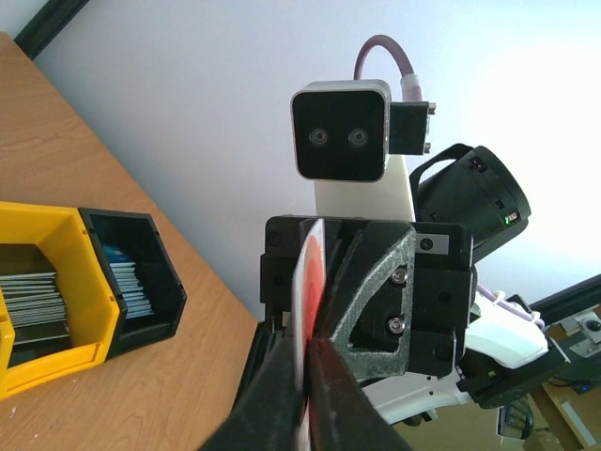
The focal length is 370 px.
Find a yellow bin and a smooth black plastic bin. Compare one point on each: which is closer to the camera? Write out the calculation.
Yellow bin: pixel (54, 229), depth ≈ 43.6 cm
Smooth black plastic bin: pixel (132, 232), depth ≈ 53.5 cm
Depths: 43.6 < 53.5
Answer: yellow bin
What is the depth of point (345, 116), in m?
0.16
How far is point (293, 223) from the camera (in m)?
0.18
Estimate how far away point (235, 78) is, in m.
0.67
